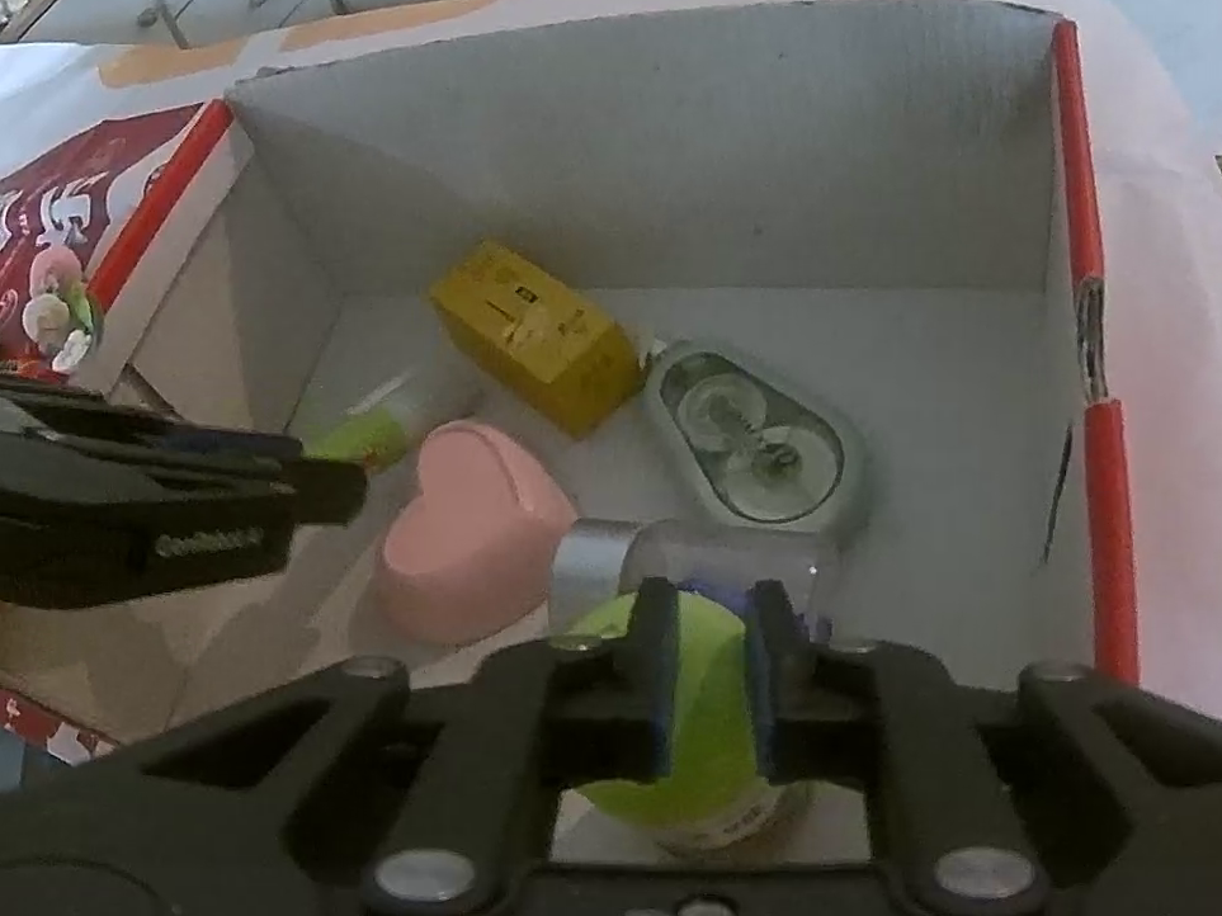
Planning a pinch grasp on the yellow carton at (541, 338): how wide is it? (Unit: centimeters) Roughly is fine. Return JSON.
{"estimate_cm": 4}
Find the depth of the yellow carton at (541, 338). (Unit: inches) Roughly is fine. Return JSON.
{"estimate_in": 12}
